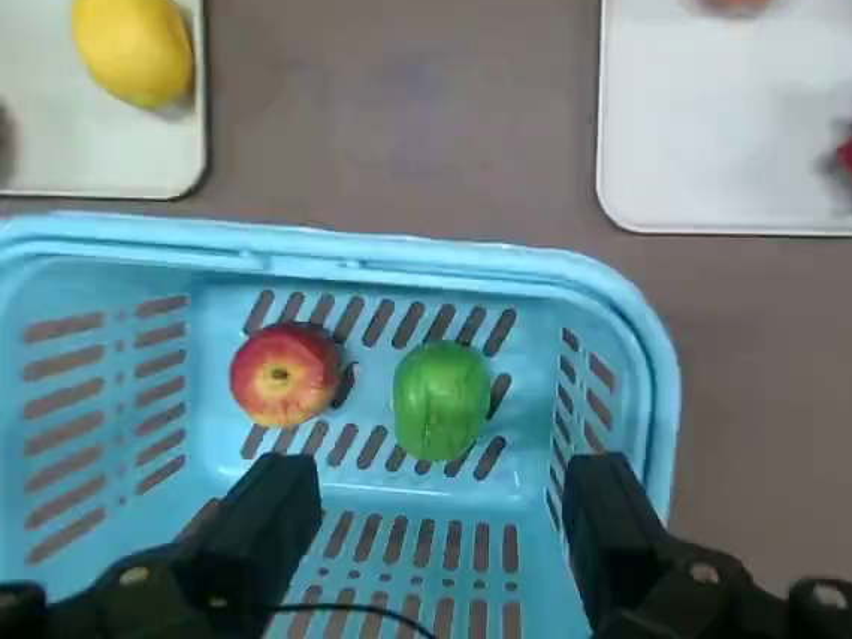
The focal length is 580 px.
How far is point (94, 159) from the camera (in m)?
0.41
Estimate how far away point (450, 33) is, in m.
0.39
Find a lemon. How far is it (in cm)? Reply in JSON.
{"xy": [136, 33], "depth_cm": 34.3}
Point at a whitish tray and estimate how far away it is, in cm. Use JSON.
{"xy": [718, 115], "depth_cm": 39.2}
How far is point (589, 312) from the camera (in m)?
0.24
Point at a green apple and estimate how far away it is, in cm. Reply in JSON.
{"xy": [440, 398], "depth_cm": 34.6}
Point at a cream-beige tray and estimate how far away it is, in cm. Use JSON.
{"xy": [62, 130], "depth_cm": 40.5}
